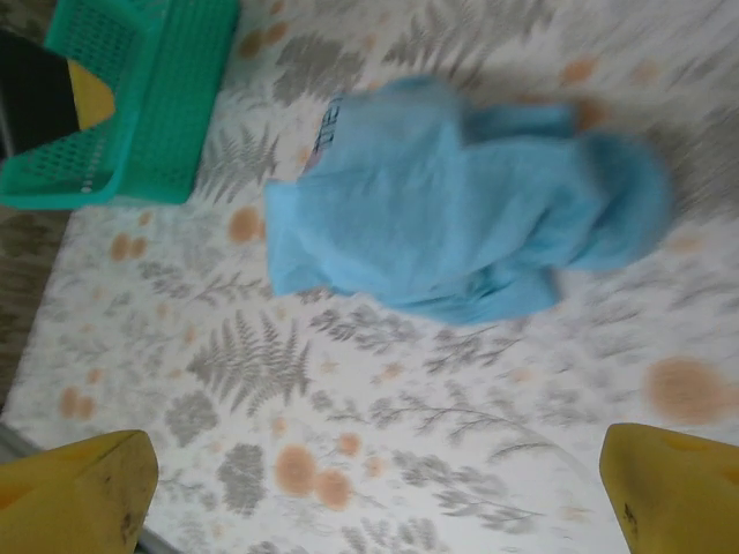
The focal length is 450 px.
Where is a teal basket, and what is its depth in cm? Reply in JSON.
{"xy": [157, 51], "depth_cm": 46.2}
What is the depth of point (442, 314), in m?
0.334
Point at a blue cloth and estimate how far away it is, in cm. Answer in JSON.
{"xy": [440, 207], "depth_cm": 28.4}
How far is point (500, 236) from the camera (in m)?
0.279
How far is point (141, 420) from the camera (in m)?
0.486
